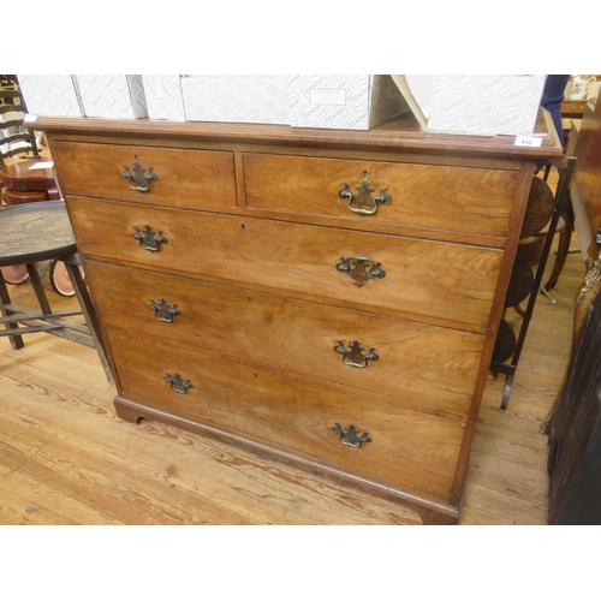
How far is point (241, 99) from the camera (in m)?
1.053
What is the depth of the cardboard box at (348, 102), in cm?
95.0
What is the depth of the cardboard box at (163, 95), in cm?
111.8
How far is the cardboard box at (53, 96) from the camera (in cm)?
122.4
